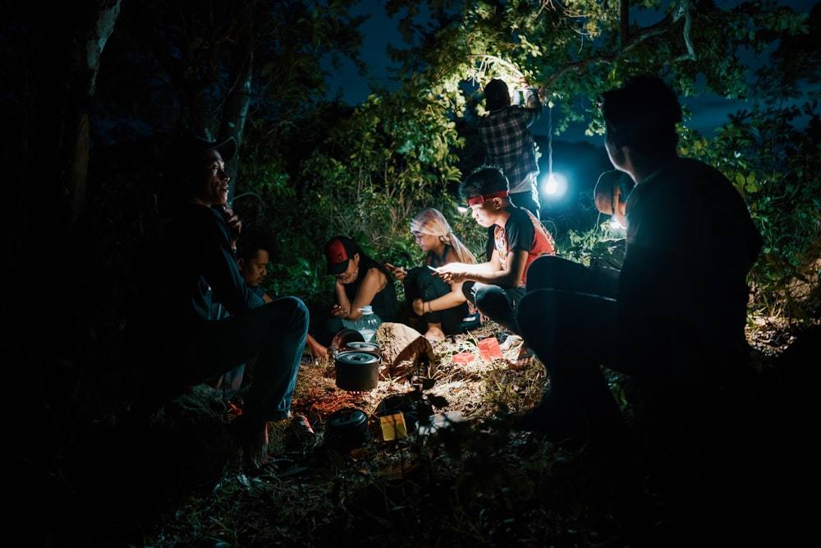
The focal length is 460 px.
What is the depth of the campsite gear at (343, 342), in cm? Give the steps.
Endpoints: (331, 351), (363, 337)
True size ≈ 35.2 cm
Size in the image = sqrt((363 - 331)^2 + (351 - 337)^2) = 35 px
Distance from the camera = focal length * true size / size in the image = 460 * 35.2 / 35 = 462.6 cm
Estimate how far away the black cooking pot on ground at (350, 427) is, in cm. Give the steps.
Endpoints: (324, 433), (370, 433)
True size ≈ 29.6 cm
Size in the image = 370 - 324 = 46 px
Distance from the camera = focal length * true size / size in the image = 460 * 29.6 / 46 = 296.0 cm
